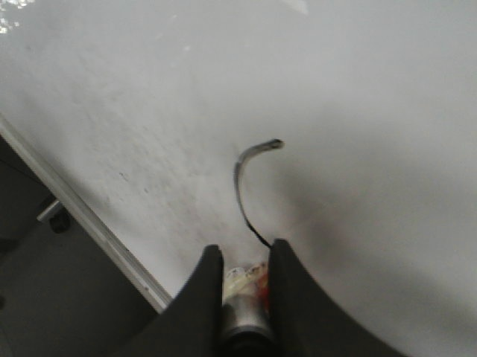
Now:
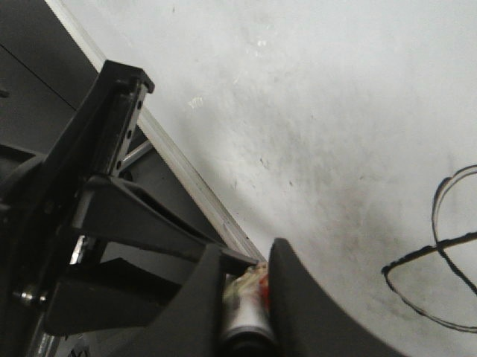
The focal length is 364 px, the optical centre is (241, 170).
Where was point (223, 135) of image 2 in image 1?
[88, 156]
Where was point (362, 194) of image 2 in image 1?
[193, 189]
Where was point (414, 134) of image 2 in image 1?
[211, 131]
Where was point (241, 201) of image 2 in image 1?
[116, 216]
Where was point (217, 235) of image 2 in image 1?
[105, 252]
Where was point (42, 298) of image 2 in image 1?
out of view
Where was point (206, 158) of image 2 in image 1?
[81, 180]
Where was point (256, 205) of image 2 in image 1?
[127, 216]
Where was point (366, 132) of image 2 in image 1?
[182, 135]
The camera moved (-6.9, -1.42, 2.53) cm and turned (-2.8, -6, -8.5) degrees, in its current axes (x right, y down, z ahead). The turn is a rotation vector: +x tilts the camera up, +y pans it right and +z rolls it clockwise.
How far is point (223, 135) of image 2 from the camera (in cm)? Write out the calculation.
Same point in image 1: (88, 156)
Lens distortion: small
With the camera's turn undone = (88, 156) rotated by (2.8, 6, 8.5) degrees = (135, 120)
Parallax in x = 135 - 223 = -88 px
Pixels from centre = 135 - 241 = -106 px
Depth = (focal length × move right - pixels from centre × move ahead) / parallax = (364 × (-6.9) - (-106) × 2.53) / (-88) = (-2511.6 - (-268.18)) / (-88) = -2243.42 / (-88) = 25.5 cm
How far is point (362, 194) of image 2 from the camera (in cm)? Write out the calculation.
Same point in image 1: (193, 189)
Lens distortion: small
With the camera's turn undone = (193, 189) rotated by (2.8, 6, 8.5) degrees = (230, 167)
Parallax in x = 230 - 362 = -132 px
Pixels from centre = 230 - 241 = -11 px
Depth = (focal length × move right - pixels from centre × move ahead) / parallax = (364 × (-6.9) - (-11) × 2.53) / (-132) = (-2511.6 - (-27.83)) / (-132) = -2483.77 / (-132) = 18.8 cm
